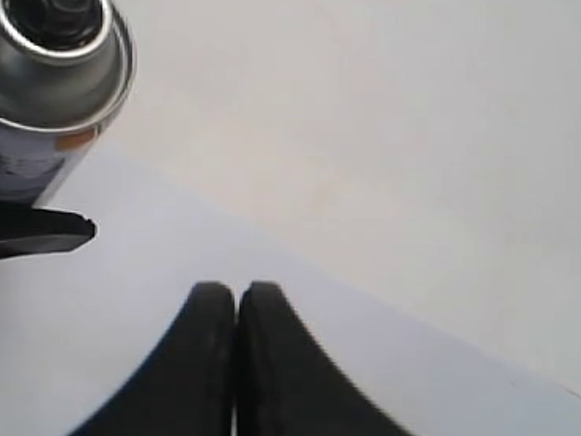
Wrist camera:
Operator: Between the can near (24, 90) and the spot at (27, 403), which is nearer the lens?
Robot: The can near (24, 90)
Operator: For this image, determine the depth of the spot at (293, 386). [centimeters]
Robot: Around 8.6 cm
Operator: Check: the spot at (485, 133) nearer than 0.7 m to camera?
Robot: Yes
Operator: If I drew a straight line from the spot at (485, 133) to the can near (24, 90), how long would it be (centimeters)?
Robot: Around 31.2 cm
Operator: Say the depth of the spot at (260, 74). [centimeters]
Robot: Around 47.2 cm
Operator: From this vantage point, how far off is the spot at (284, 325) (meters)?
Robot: Around 0.102 m
